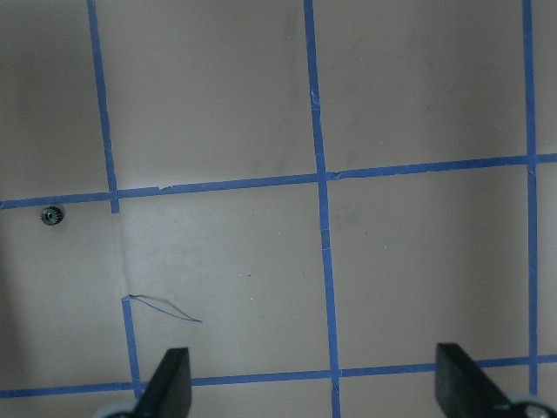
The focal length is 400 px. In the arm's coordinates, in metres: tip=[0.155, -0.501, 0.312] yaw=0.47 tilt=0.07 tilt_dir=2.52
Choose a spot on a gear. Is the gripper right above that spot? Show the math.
Gear: at (50, 215)
Going straight down, the gripper lands at: (300, 245)
Offset right in the image ≈ -0.294 m
Offset up in the image ≈ 0.043 m
Image right, in the arm's axes = (cos(yaw), sin(yaw)) = (cos(0.47), sin(0.47)) = (0.892, 0.453)
Image up, in the arm's axes = (-sin(yaw), cos(yaw)) = (-0.453, 0.892)
Move = offset right × image right + offset up × image up = -0.294 × (0.892, 0.453) + 0.043 × (-0.453, 0.892) = (-0.282, -0.095) m
New position = tip + move = (0.155, -0.501) + (-0.282, -0.095) = (-0.127, -0.596) m
Length of the move = √((-0.282)² + (-0.095)²) = 0.298 m
Lined up (within 0.02 m)? 0.298 ≥ 0.02, so no
